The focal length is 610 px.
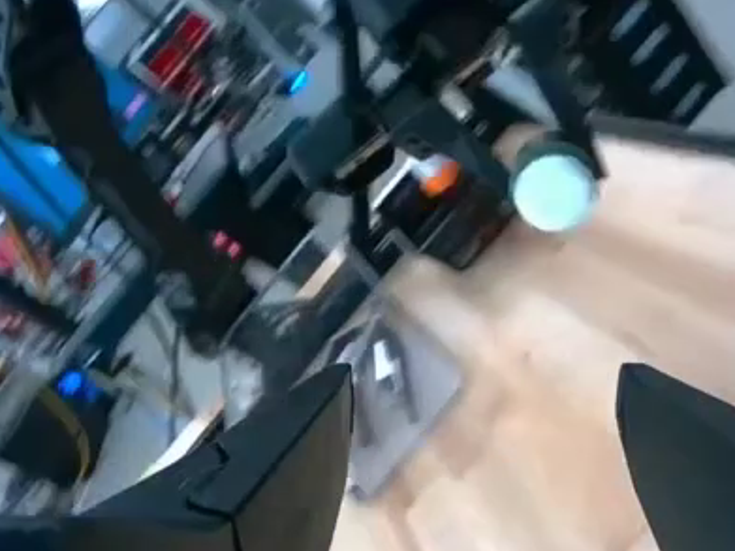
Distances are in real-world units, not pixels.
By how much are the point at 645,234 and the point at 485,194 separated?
6.03 inches

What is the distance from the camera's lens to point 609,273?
39.6 centimetres

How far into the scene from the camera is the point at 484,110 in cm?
63.1

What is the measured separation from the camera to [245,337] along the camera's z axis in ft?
2.19

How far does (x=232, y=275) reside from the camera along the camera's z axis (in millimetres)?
645

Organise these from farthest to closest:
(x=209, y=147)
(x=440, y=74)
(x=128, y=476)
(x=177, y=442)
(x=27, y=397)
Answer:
(x=27, y=397) > (x=128, y=476) > (x=209, y=147) > (x=177, y=442) > (x=440, y=74)

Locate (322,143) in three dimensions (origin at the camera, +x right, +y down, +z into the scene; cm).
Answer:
(-1.9, -5.9, 27.8)

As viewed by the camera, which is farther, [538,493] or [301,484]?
[538,493]

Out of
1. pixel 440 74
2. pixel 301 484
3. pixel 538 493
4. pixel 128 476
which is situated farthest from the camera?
pixel 128 476

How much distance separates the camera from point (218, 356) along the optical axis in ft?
2.12

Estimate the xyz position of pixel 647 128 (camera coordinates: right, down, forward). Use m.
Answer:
(0.221, -0.116, 0.459)

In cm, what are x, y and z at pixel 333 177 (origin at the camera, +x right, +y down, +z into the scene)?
(-1.5, -4.6, 29.2)

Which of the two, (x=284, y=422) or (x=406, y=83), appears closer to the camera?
(x=284, y=422)

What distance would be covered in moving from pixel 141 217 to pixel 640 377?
51.5 cm

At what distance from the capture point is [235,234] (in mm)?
1120

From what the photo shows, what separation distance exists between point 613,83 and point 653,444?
2.140 ft

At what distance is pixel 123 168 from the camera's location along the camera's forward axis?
52.5cm

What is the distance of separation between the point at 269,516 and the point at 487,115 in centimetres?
61.2

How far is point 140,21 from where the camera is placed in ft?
10.52

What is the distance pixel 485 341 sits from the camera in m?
0.46

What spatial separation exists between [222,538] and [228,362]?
2.018ft

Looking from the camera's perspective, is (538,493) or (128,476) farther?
(128,476)
